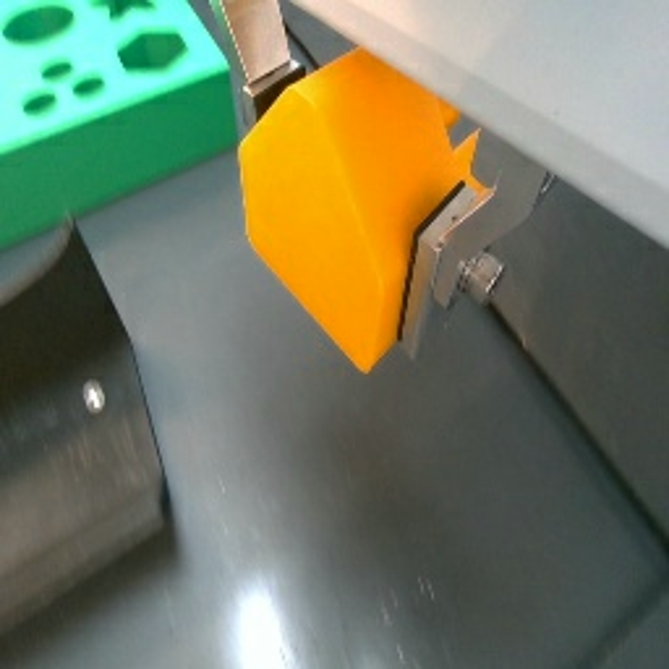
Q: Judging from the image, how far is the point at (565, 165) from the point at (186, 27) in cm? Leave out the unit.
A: 33.9
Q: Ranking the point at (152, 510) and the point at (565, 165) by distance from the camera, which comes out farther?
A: point at (152, 510)
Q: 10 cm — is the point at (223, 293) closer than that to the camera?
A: no
